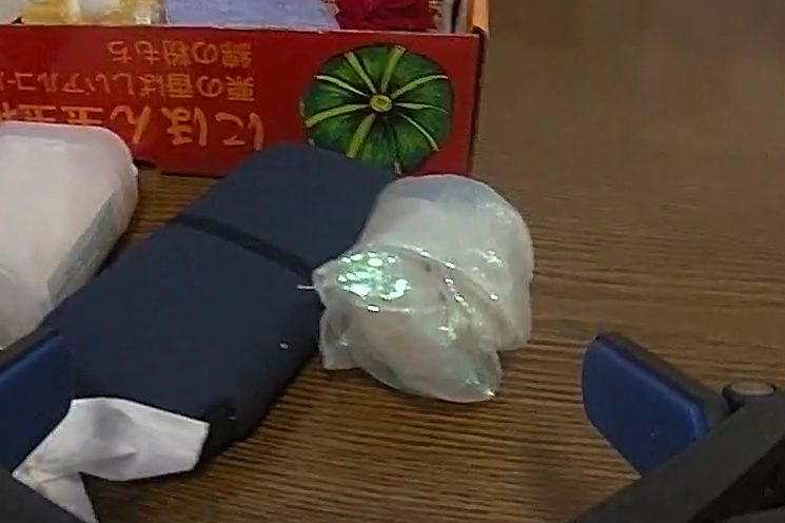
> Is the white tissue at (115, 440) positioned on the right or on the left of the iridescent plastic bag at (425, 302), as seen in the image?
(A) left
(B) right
A
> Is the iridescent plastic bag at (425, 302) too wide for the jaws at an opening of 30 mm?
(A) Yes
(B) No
A
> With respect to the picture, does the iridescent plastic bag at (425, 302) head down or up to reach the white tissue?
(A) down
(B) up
A
